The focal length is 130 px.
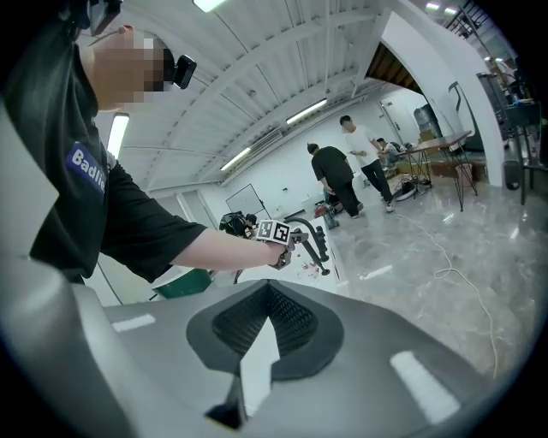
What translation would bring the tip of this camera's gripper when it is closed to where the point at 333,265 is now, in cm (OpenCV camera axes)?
(33.9, 21.9, 53.0)

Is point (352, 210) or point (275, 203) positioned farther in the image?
point (275, 203)

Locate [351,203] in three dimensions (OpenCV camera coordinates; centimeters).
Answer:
(135.5, -21.3, 200.4)

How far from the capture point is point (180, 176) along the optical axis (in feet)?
11.08

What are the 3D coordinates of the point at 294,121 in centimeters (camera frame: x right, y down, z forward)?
(74.3, -319.2, 380.0)

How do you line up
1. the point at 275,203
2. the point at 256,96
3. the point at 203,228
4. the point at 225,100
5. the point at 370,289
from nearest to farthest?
the point at 203,228
the point at 370,289
the point at 225,100
the point at 256,96
the point at 275,203

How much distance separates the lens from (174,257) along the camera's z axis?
0.819 ft

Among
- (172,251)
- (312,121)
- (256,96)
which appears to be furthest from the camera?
(312,121)

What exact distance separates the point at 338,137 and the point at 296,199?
268.1 cm

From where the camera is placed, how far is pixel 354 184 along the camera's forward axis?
11.209 ft

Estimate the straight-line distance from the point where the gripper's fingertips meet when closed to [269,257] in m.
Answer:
0.29

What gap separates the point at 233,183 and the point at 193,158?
2350mm

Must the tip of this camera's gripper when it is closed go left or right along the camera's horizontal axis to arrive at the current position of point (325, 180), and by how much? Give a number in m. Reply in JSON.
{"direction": "right", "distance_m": 0.888}

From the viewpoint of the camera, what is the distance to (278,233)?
392mm

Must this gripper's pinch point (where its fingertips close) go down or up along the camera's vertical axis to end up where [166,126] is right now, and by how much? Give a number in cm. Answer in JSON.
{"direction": "up", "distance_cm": 156.8}

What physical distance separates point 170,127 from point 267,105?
2.11 m

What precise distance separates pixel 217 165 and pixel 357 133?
12.120ft

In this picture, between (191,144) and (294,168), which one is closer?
(191,144)

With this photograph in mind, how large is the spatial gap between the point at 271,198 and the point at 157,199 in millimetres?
3814

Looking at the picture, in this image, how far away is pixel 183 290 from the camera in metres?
2.03

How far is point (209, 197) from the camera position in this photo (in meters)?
4.52

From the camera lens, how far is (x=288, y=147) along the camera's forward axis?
4311mm

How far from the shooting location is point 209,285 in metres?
2.58

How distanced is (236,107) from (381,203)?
340.3 centimetres

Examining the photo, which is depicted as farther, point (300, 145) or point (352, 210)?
point (300, 145)

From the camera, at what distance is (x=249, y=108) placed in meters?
2.29

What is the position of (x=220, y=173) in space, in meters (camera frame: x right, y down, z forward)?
(-2.019, -1.657, 4.714)
